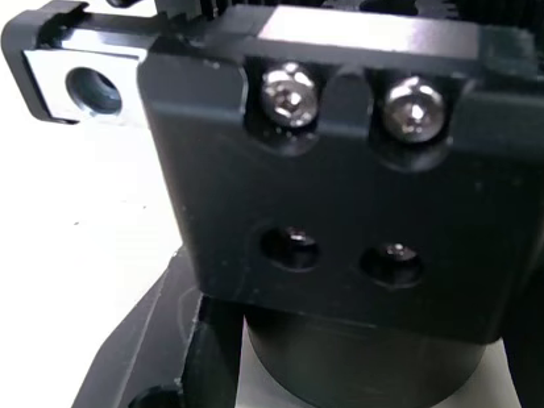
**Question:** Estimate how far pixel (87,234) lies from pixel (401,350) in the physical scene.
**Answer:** Roughly 7.9 centimetres in a straight line.

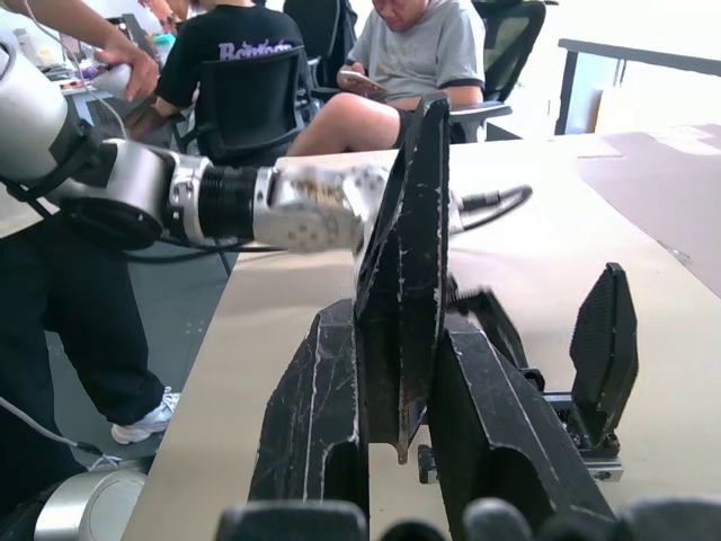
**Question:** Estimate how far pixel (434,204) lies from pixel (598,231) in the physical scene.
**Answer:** Roughly 41.8 centimetres in a straight line.

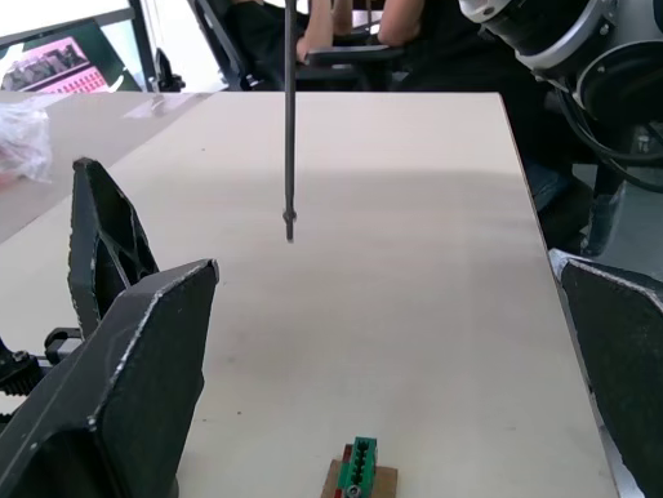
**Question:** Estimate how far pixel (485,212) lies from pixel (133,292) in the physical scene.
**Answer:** Roughly 34.3 centimetres in a straight line.

